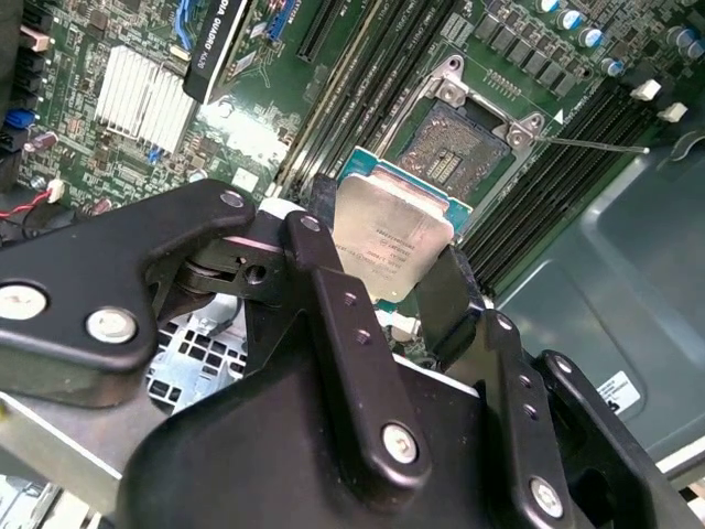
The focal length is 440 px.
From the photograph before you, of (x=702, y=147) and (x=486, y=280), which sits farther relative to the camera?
(x=486, y=280)

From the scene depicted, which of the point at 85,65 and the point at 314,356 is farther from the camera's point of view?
the point at 85,65

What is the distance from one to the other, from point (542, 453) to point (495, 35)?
0.205m

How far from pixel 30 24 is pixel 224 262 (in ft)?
0.683

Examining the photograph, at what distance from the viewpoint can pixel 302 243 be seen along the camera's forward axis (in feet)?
0.328

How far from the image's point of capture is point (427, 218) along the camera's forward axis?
14.4 centimetres

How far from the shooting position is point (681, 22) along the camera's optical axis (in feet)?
0.692

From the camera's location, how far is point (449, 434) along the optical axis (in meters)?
0.077

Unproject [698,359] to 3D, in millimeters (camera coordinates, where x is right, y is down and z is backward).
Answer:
(139, 39, -172)

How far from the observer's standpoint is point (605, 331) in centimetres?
21.7

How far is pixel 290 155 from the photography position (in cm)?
25.1

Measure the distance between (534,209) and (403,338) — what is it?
0.416ft

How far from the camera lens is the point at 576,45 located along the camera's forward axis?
8.53 inches

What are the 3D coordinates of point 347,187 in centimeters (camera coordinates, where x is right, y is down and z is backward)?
(-0.1, -2.4, -13.9)

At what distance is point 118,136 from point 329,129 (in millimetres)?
121

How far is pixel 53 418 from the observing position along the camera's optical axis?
0.186 feet

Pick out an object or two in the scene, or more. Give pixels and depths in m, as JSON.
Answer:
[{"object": "cpu", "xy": [394, 225], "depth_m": 0.145}, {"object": "socket", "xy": [452, 154], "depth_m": 0.249}]
